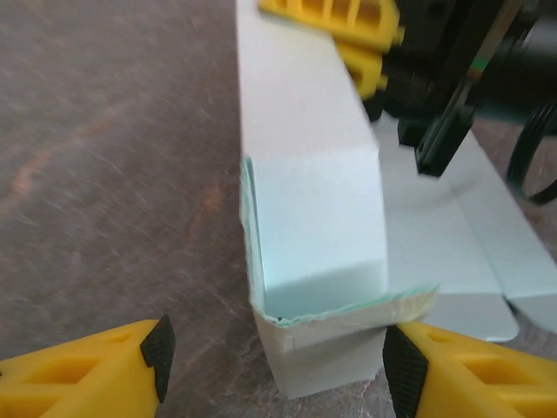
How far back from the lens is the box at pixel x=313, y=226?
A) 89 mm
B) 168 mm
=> A
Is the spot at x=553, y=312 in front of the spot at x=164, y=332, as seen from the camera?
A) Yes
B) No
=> B
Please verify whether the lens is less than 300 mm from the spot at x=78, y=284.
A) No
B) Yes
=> B
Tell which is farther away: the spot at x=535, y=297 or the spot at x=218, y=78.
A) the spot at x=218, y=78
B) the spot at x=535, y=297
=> A
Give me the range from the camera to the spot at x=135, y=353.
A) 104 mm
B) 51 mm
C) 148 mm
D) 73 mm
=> D
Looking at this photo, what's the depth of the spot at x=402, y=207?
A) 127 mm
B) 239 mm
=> B
